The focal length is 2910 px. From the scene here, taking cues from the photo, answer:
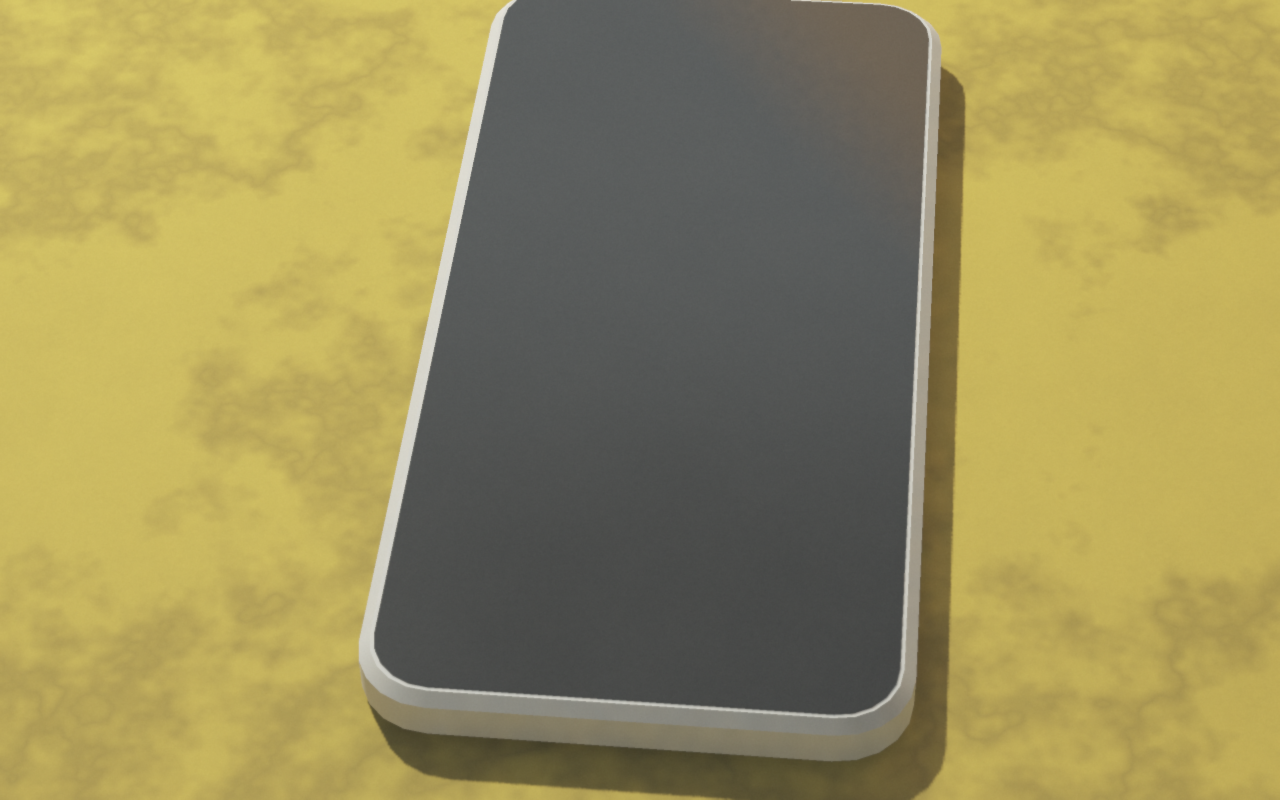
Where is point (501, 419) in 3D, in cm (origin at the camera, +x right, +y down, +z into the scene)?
(-1.8, 0.3, 38.4)

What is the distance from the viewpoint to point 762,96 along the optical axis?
43.0 centimetres

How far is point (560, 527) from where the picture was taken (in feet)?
1.216

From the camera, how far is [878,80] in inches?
17.03

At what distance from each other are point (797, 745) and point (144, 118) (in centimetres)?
15.6

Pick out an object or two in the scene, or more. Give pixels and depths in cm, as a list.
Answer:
- phone [673,388]: 38.8 cm

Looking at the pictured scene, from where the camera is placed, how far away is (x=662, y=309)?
15.69 inches

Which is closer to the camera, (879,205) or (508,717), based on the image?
(508,717)

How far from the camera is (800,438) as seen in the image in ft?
1.250

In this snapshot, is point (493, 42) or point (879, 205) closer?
point (879, 205)

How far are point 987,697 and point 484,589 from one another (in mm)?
64

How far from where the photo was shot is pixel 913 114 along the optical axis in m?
0.427

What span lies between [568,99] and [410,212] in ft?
0.095

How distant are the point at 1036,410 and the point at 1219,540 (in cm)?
3.2

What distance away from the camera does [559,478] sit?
0.377 meters

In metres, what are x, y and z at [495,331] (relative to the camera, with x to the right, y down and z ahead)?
(-0.020, -0.009, 0.396)

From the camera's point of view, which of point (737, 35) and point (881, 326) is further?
point (737, 35)

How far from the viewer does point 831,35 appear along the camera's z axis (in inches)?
17.33
